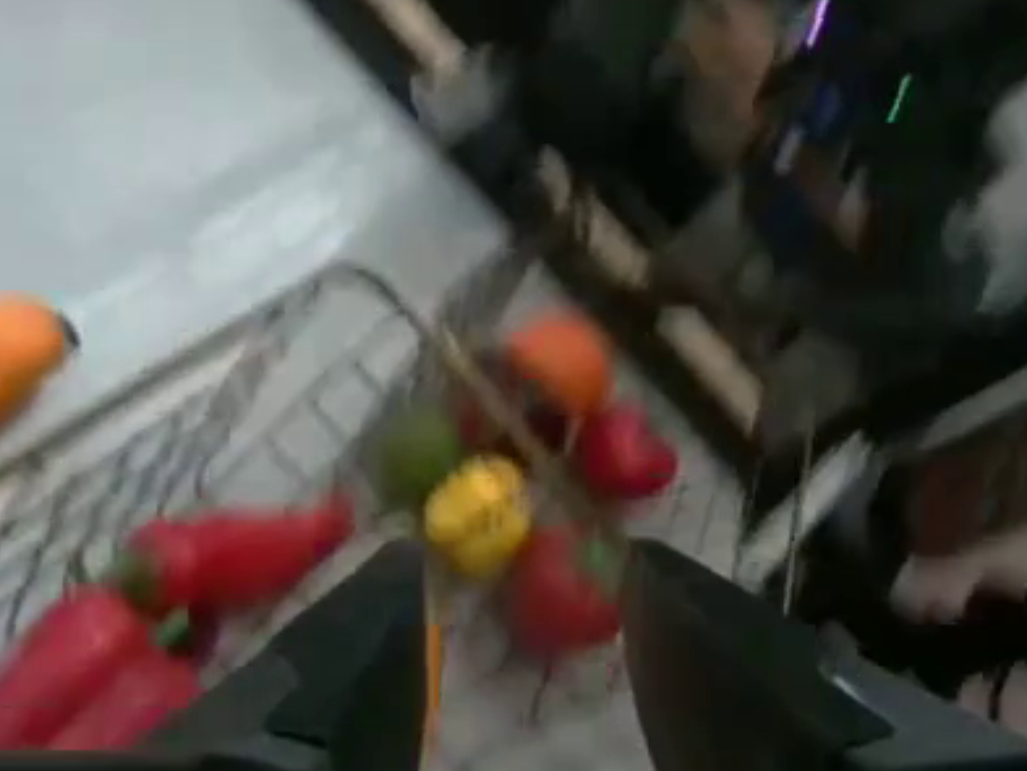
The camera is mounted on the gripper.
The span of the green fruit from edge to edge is 5.1 cm.
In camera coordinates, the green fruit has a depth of 43.6 cm.
